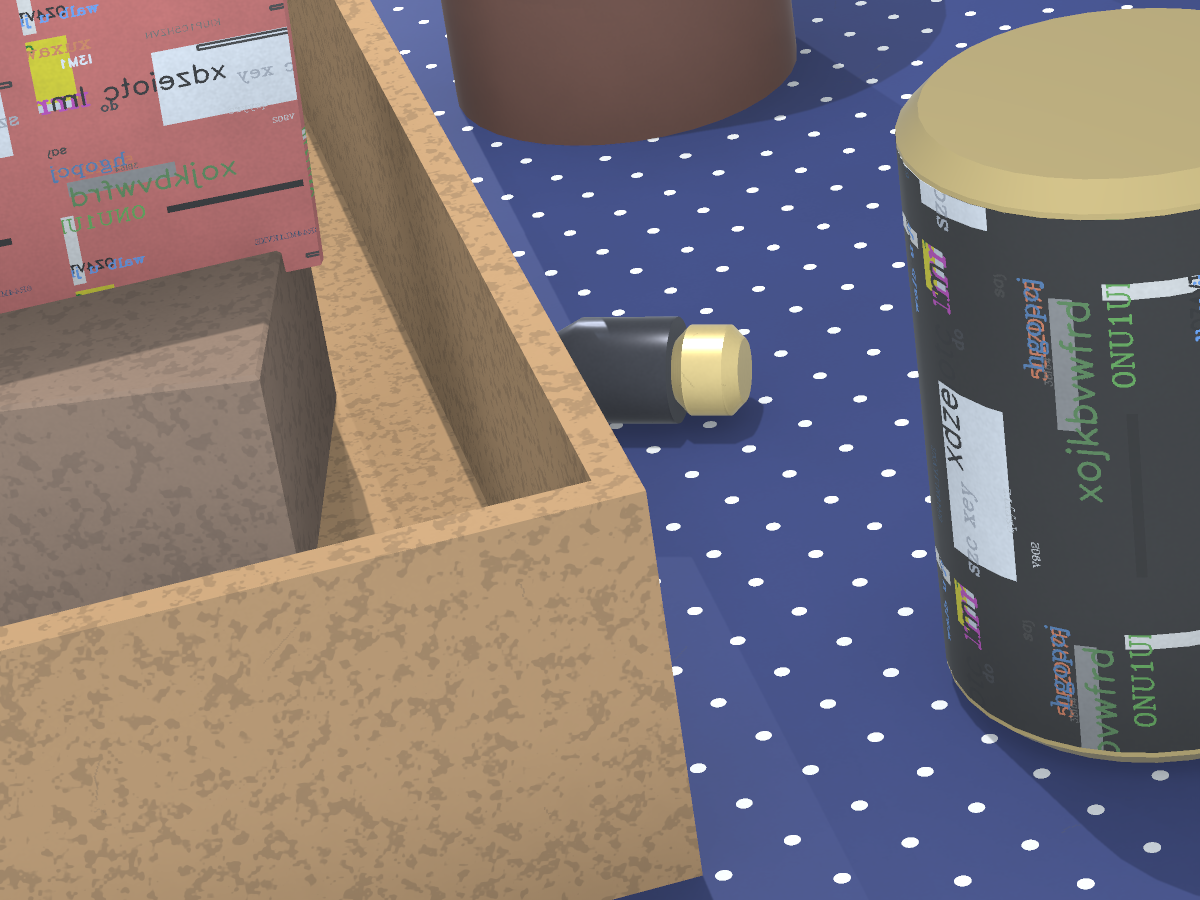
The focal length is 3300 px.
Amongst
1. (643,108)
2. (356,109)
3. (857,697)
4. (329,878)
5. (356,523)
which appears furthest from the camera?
(643,108)

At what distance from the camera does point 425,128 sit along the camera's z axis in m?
0.645

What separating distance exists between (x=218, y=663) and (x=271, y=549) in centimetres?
11.7

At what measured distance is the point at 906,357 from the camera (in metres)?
0.695

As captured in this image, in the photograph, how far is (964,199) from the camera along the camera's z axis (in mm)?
517

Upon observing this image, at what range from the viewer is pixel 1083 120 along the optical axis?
1.725ft

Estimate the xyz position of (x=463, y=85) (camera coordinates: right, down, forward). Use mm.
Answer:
(-34, -92, 829)

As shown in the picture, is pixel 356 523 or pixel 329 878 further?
pixel 356 523

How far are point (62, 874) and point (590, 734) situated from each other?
0.086m

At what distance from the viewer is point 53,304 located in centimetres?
64.3

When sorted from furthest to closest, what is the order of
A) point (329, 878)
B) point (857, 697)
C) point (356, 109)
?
1. point (356, 109)
2. point (857, 697)
3. point (329, 878)

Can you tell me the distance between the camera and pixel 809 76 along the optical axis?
0.828 metres

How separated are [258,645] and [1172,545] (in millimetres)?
148

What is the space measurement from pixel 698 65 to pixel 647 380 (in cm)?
15.5

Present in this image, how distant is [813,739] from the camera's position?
0.579 meters

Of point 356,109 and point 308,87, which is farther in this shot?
point 308,87

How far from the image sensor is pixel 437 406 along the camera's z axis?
0.698 metres

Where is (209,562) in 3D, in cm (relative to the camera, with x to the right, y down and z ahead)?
(-7.4, 2.1, 62.5)

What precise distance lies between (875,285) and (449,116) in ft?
0.514

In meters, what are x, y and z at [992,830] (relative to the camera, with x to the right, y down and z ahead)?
(0.065, 0.063, 0.550)

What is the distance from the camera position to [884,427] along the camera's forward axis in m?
0.671

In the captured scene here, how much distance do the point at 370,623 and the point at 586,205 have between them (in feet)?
0.932

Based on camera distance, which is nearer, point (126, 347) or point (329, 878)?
point (329, 878)
